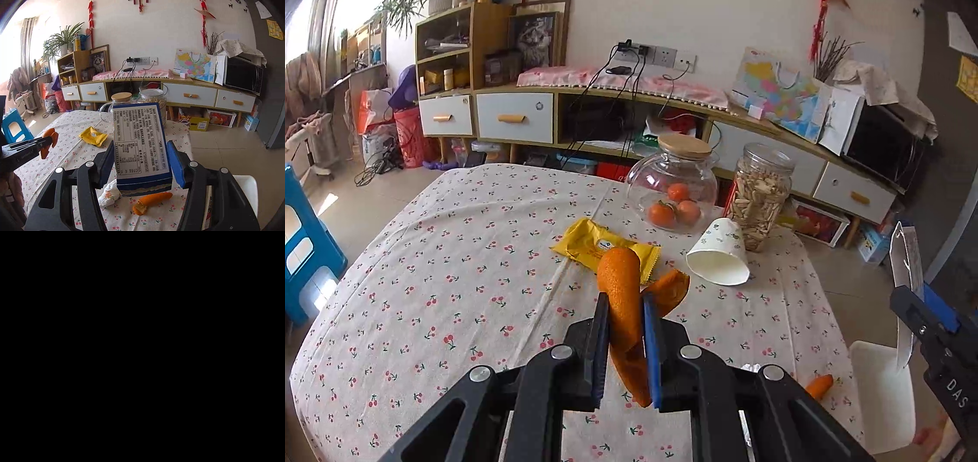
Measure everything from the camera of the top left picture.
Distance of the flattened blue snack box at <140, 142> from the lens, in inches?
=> Roughly 4.3 inches.
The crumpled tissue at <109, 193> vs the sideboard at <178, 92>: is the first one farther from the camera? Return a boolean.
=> False
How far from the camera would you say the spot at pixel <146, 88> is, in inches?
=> Roughly 39.5 inches.
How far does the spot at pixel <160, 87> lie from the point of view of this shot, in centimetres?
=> Roughly 88.1 centimetres.
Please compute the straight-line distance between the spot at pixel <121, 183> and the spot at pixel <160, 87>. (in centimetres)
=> Roughly 86.6 centimetres.
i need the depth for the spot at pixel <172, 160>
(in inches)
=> Roughly 3.6 inches.
